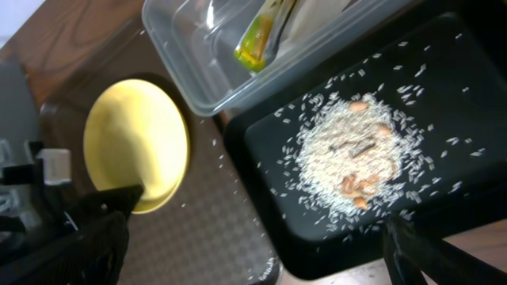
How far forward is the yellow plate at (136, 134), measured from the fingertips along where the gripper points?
0.270 meters

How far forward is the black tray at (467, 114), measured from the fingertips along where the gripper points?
0.154 meters

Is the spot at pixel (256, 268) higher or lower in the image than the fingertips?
lower

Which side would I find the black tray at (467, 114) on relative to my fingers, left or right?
right

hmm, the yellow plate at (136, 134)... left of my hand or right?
left

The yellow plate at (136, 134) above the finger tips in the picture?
yes

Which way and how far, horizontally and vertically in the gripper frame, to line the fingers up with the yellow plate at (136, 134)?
left: 0.168 meters, down: 0.075 meters

